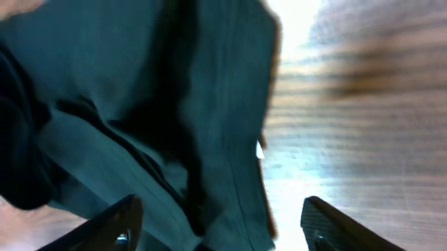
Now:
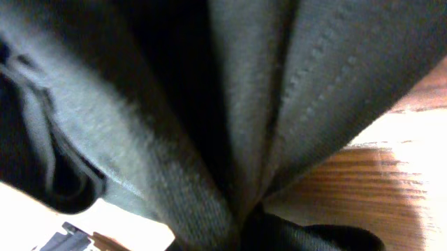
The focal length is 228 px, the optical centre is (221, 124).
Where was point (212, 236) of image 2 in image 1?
on the gripper
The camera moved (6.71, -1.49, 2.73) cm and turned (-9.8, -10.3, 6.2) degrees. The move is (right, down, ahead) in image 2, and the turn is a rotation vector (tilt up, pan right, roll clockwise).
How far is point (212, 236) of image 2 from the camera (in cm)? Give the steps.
Same point in image 1: it moves with the camera, so can't triangulate
Estimated depth ≈ 6.3 cm
